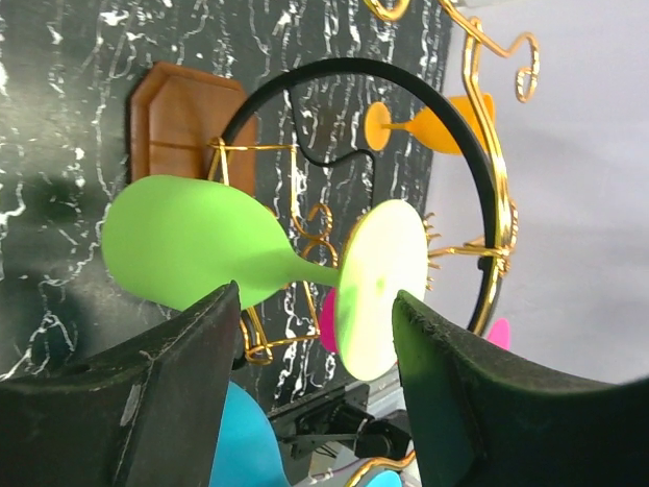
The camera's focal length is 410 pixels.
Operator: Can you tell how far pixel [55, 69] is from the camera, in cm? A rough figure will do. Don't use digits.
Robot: Twenty-nine centimetres.
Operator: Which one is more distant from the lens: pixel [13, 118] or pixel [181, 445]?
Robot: Pixel [13, 118].
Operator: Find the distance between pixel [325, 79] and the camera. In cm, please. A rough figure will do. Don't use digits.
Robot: Fifty-three centimetres.
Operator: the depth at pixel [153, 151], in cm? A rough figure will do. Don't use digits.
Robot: Thirty-five centimetres.
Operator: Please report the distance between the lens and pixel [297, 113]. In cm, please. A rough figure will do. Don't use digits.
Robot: Fifty centimetres.
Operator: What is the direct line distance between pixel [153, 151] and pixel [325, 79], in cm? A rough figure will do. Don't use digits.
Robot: Twenty-seven centimetres.
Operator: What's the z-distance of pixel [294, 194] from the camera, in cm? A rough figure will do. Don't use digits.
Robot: Fifty-one centimetres.
